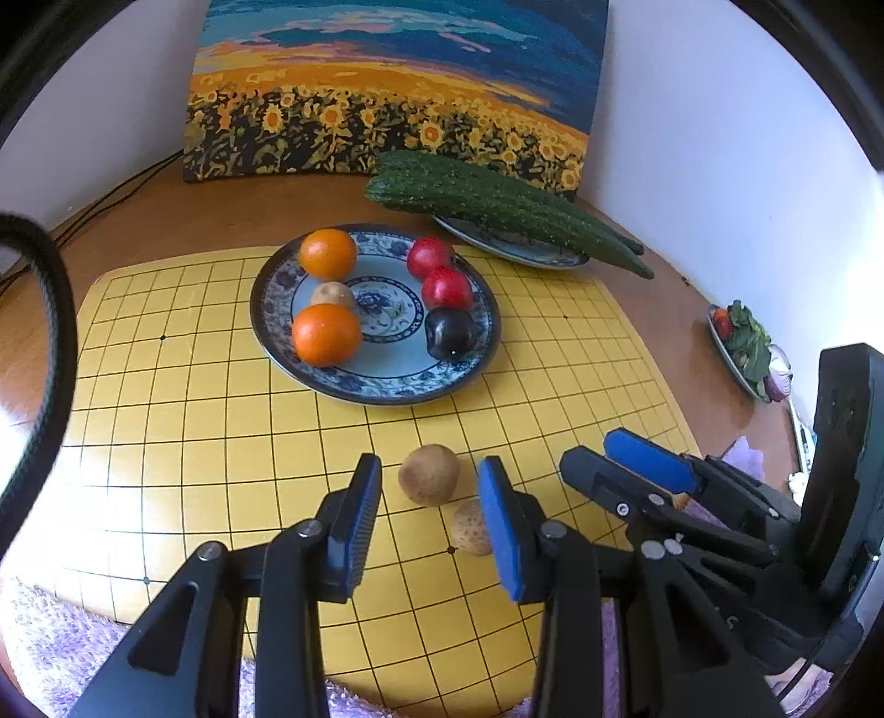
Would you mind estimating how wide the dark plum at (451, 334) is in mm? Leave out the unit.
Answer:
28
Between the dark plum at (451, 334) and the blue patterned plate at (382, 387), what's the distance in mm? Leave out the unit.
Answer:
44
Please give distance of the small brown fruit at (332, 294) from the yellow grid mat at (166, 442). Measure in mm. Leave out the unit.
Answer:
115
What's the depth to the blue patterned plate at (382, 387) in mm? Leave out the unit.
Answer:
166
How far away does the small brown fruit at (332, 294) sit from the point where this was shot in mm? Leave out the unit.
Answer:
168
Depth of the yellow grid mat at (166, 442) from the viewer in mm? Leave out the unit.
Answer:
125
